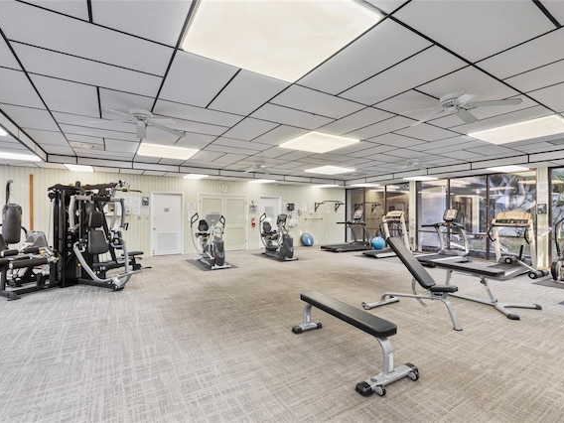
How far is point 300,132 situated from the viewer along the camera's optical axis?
4729 mm

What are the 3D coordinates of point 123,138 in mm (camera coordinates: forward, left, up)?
(5031, 2806, 1294)

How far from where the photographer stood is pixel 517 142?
5166mm

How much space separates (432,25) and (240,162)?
5.69 m

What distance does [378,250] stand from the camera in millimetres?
8940

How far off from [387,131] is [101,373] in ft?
15.5

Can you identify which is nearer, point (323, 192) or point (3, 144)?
point (3, 144)

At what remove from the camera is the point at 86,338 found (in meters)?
2.89

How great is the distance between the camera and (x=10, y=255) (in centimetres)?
459

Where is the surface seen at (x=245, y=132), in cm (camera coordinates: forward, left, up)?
(473, 60, 132)

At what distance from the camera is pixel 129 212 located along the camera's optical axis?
8033 mm

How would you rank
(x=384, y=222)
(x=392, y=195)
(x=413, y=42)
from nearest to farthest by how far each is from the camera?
(x=413, y=42) < (x=384, y=222) < (x=392, y=195)

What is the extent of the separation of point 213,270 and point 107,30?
4973 mm

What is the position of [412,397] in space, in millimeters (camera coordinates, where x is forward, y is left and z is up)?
(1975, -914, -1302)

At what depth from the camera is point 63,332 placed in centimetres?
303

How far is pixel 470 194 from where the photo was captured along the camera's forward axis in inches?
330

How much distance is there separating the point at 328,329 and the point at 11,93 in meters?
4.40

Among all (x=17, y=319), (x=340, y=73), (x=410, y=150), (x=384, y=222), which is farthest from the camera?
(x=384, y=222)

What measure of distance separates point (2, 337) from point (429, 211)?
1041cm

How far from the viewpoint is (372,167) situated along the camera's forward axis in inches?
314

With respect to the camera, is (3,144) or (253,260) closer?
(3,144)

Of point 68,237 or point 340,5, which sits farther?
point 68,237

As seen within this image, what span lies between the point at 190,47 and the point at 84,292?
4228mm
